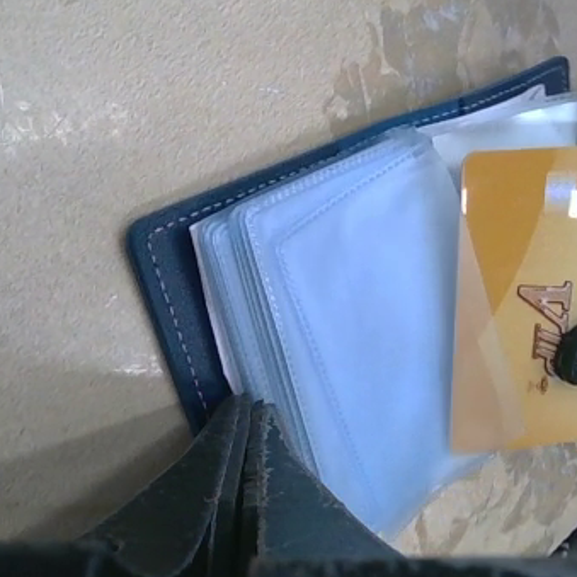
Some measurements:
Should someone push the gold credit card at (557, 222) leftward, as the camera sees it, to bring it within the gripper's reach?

yes

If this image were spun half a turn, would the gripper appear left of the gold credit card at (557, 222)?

no

